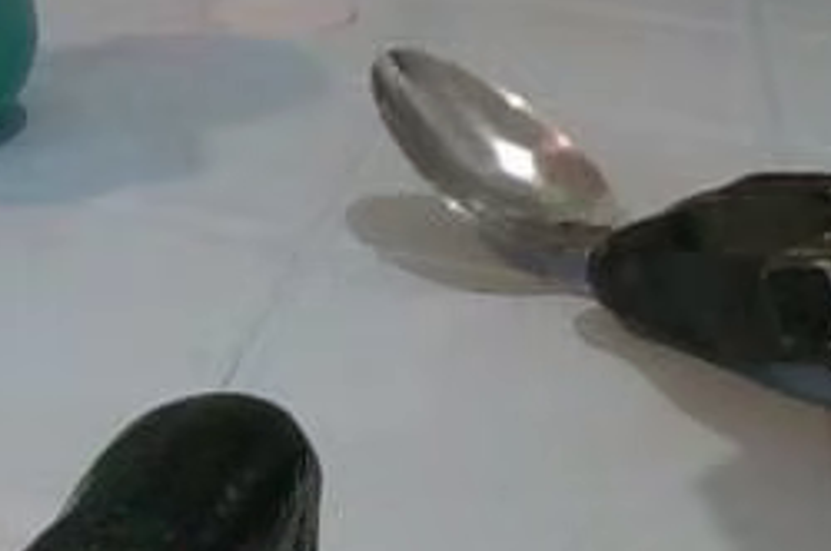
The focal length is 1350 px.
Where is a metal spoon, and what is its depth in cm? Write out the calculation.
Pixel: (513, 170)
Edges: (450, 204), (537, 117)
Span in pixels = sqrt((537 - 450)^2 + (204 - 117)^2) = 123 px
Physical span: about 2.7 cm
Distance from the camera = focal length * physical span / span in pixels = 1350 * 2.7 / 123 = 29.6 cm
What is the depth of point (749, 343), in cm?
22.6
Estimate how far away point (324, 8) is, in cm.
44.9
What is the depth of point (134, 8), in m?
0.438
